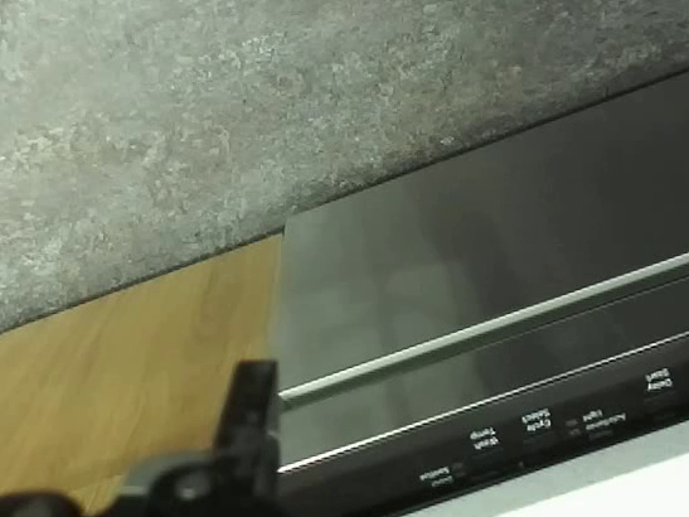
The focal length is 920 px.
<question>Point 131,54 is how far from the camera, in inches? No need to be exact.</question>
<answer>approximately 49 inches</answer>
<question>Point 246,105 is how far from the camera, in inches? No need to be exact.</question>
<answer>approximately 50 inches</answer>
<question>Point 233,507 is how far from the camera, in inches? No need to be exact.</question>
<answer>approximately 4 inches</answer>
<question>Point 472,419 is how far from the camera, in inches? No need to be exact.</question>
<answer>approximately 20 inches</answer>
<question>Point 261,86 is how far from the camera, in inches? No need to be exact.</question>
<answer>approximately 50 inches</answer>
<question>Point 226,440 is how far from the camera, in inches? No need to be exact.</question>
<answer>approximately 5 inches</answer>
